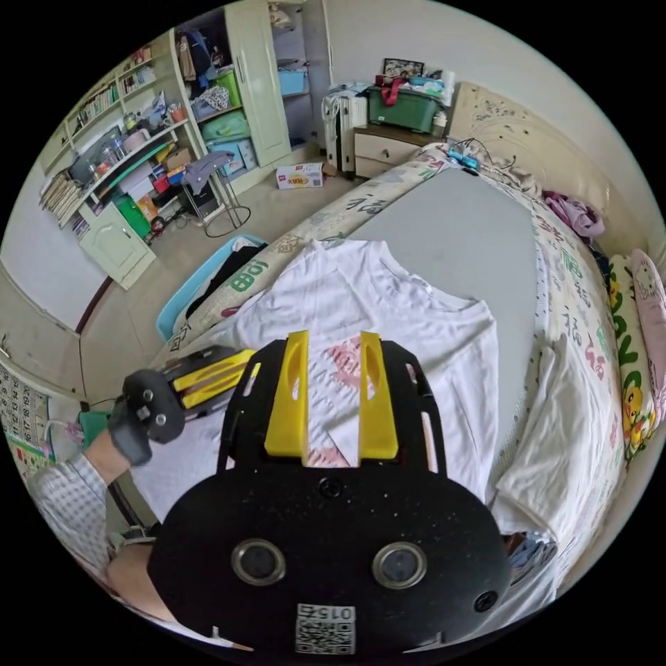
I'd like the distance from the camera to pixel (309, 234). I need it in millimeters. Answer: 416 millimeters
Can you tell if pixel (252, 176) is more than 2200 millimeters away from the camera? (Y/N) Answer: N
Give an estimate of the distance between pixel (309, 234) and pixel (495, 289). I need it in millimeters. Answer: 427 millimeters
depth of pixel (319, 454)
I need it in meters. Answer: 0.215 meters
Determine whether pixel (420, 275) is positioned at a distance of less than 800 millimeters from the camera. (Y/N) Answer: Y
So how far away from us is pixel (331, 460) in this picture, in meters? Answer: 0.212 meters
